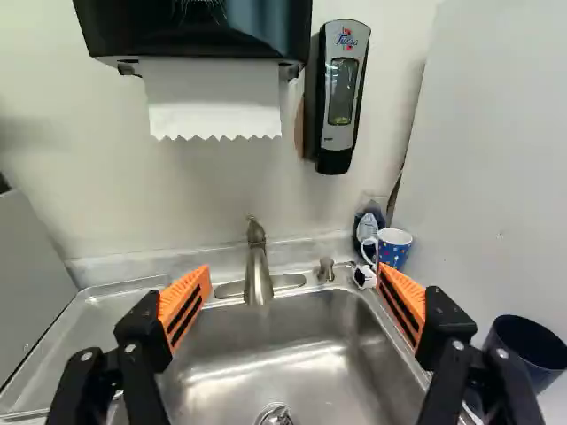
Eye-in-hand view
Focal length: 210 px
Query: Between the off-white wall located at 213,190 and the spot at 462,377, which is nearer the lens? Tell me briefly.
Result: the spot at 462,377
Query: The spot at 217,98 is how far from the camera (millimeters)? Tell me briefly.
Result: Close to 327 mm.
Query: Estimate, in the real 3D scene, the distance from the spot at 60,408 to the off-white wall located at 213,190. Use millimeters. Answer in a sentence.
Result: It's about 528 mm.
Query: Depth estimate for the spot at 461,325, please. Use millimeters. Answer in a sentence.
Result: The spot at 461,325 sits about 111 mm away.
